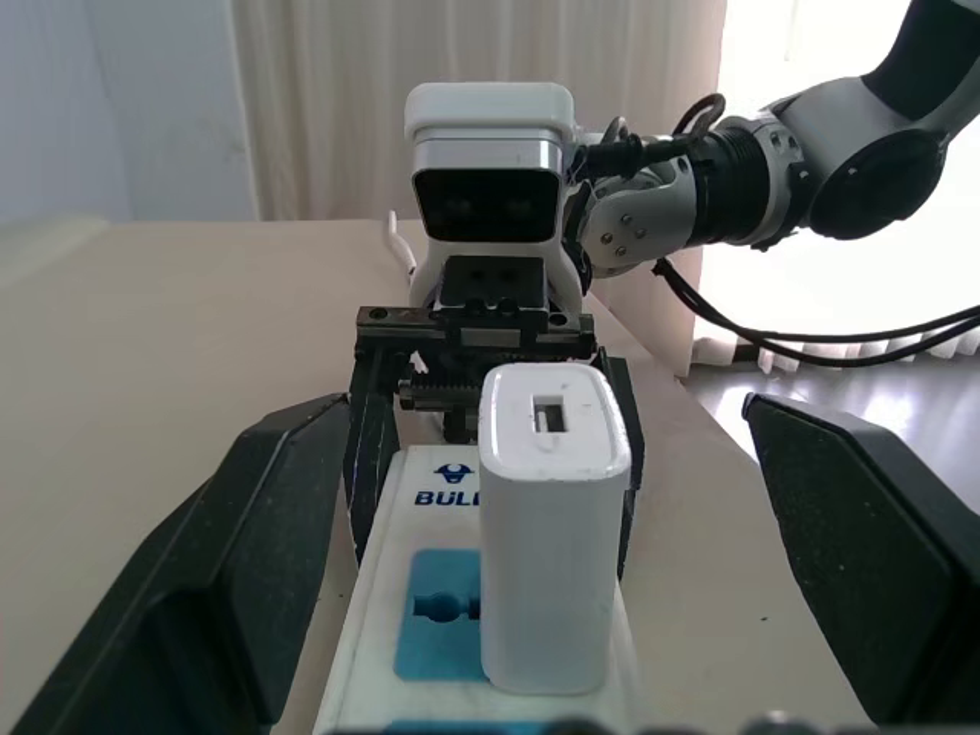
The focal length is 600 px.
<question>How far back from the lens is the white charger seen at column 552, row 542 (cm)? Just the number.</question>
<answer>9.3</answer>
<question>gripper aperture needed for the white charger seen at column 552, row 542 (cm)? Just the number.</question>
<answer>2.2</answer>
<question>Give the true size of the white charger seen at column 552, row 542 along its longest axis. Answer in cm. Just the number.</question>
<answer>6.1</answer>
